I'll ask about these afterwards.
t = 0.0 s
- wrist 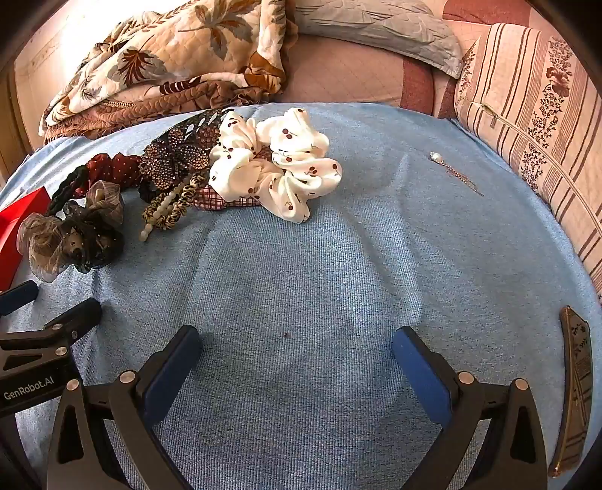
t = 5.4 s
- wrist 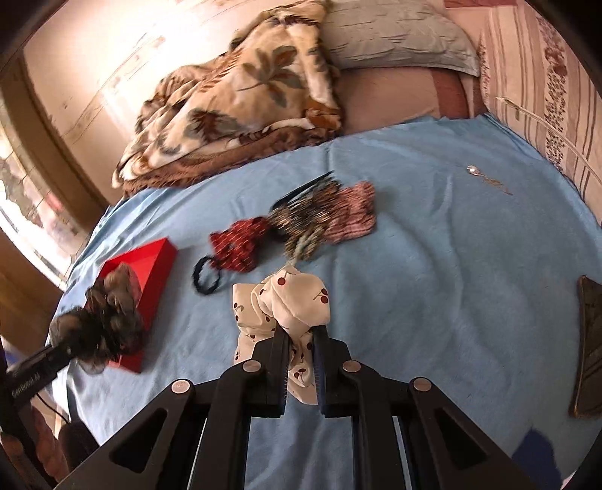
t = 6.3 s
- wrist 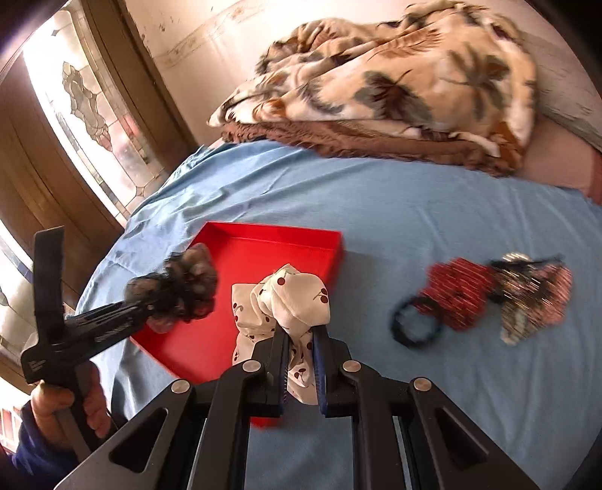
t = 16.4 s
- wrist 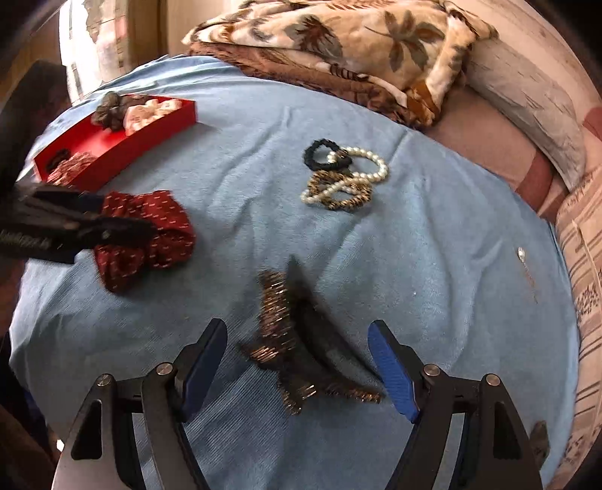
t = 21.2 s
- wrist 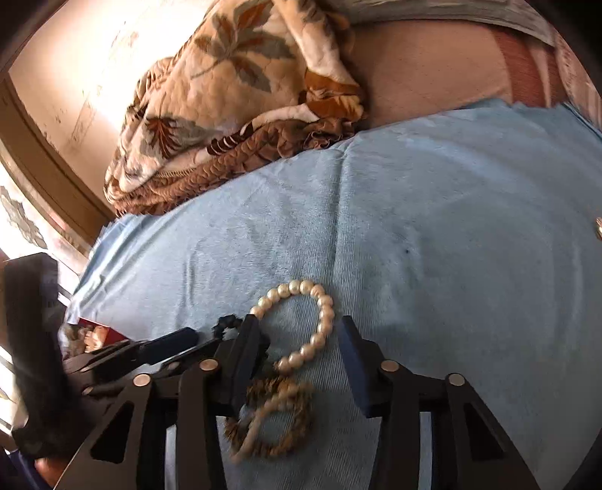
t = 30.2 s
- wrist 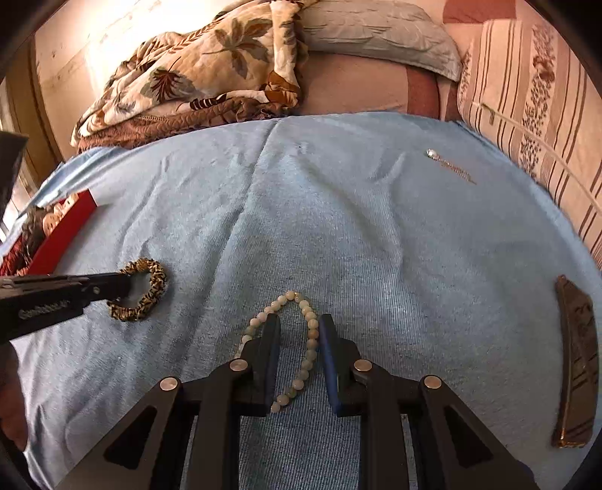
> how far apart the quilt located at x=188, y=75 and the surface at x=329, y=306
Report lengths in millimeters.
The segment joining the quilt located at x=188, y=75 and the surface at x=329, y=306 has a length of 519mm.
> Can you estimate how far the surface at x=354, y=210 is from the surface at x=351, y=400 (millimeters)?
The surface at x=351, y=400 and the surface at x=354, y=210 are 156mm apart.
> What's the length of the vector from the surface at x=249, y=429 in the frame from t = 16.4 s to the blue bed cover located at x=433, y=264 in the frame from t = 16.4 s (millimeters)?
Between the surface at x=249, y=429 in the frame from t = 16.4 s and the blue bed cover located at x=433, y=264 in the frame from t = 16.4 s, the distance is 197mm.
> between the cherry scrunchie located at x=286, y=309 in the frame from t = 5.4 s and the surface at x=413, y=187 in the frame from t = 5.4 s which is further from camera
As for the cherry scrunchie located at x=286, y=309 in the frame from t = 5.4 s and the surface at x=413, y=187 in the frame from t = 5.4 s, the farther away is the surface at x=413, y=187 in the frame from t = 5.4 s.
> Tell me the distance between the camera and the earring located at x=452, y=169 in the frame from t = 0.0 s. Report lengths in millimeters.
From where the picture was taken, the earring located at x=452, y=169 in the frame from t = 0.0 s is about 221mm away.
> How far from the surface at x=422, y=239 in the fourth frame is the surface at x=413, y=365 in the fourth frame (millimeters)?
Straight-line distance, the surface at x=413, y=365 in the fourth frame to the surface at x=422, y=239 in the fourth frame: 161mm.
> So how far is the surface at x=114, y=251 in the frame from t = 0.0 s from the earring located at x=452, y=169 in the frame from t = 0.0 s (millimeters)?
The straight-line distance between the surface at x=114, y=251 in the frame from t = 0.0 s and the earring located at x=452, y=169 in the frame from t = 0.0 s is 352mm.
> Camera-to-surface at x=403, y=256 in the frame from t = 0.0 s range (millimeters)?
From where the picture was taken, the surface at x=403, y=256 in the frame from t = 0.0 s is about 138mm away.
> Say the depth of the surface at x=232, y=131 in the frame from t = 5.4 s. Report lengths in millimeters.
The surface at x=232, y=131 in the frame from t = 5.4 s is at a depth of 455mm.
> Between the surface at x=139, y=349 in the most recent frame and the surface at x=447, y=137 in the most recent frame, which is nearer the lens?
Between the surface at x=447, y=137 in the most recent frame and the surface at x=139, y=349 in the most recent frame, the lens is nearest to the surface at x=139, y=349 in the most recent frame.
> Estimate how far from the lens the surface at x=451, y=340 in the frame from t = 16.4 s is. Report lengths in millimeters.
The camera sees the surface at x=451, y=340 in the frame from t = 16.4 s at a depth of 147mm.
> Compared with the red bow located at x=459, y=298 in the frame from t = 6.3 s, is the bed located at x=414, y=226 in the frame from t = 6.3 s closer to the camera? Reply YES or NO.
NO.
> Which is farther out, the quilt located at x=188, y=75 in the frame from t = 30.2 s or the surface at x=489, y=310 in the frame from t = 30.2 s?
Of the pair the quilt located at x=188, y=75 in the frame from t = 30.2 s and the surface at x=489, y=310 in the frame from t = 30.2 s, the one farther out is the quilt located at x=188, y=75 in the frame from t = 30.2 s.
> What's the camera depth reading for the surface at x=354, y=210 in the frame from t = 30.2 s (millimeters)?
From the lens, the surface at x=354, y=210 in the frame from t = 30.2 s is about 191mm away.
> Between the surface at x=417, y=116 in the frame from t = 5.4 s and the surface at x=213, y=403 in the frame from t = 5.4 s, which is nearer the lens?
Of the two, the surface at x=213, y=403 in the frame from t = 5.4 s and the surface at x=417, y=116 in the frame from t = 5.4 s, the one nearest the camera is the surface at x=213, y=403 in the frame from t = 5.4 s.
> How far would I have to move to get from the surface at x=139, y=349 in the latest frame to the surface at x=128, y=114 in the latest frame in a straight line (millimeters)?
The surface at x=128, y=114 in the latest frame lies at a distance from the surface at x=139, y=349 in the latest frame of about 589mm.
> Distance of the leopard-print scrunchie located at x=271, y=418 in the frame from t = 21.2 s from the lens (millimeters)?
The range from the camera to the leopard-print scrunchie located at x=271, y=418 in the frame from t = 21.2 s is 115mm.
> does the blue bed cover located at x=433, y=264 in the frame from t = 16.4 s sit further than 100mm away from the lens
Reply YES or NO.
YES.
